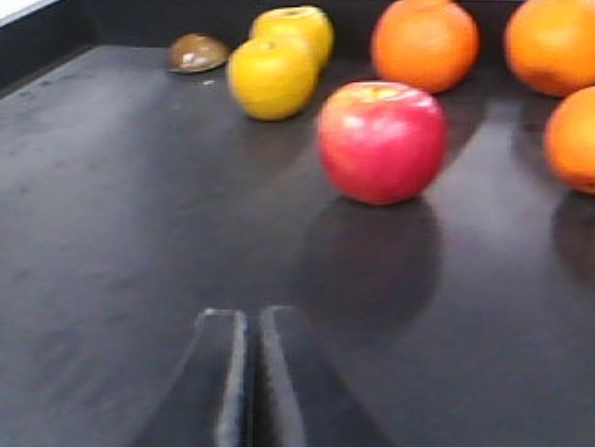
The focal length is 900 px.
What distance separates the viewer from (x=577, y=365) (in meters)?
0.483

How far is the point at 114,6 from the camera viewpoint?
3.391 feet

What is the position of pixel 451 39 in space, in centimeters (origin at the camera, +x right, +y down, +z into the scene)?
(13.5, -16.2, 79.6)

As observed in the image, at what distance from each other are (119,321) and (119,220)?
0.456ft

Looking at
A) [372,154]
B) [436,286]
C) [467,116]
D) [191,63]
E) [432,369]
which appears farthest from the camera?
[191,63]

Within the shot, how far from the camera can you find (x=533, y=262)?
573mm

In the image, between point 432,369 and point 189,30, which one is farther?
point 189,30

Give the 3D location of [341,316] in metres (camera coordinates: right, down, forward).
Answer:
(0.026, 0.056, 0.565)

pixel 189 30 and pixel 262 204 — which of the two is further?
pixel 189 30

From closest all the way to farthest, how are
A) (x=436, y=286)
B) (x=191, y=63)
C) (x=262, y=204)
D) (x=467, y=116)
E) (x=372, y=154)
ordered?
(x=436, y=286) → (x=372, y=154) → (x=262, y=204) → (x=467, y=116) → (x=191, y=63)

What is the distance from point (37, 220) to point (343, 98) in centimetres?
26.2

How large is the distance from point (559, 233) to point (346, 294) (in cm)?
13.9

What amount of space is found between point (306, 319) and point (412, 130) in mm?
155

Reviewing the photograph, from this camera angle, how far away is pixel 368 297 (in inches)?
22.72

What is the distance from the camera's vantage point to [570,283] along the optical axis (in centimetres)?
54.6

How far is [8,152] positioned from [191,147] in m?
0.173

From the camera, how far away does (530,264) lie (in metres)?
0.571

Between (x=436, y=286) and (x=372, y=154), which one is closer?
(x=436, y=286)

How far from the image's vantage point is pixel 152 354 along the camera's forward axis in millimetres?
553

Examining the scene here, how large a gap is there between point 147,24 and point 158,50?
0.106ft

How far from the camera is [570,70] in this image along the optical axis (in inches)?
31.16

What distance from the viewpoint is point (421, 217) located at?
0.649 metres

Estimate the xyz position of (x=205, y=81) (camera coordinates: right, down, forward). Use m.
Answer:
(-0.095, -0.147, 0.932)
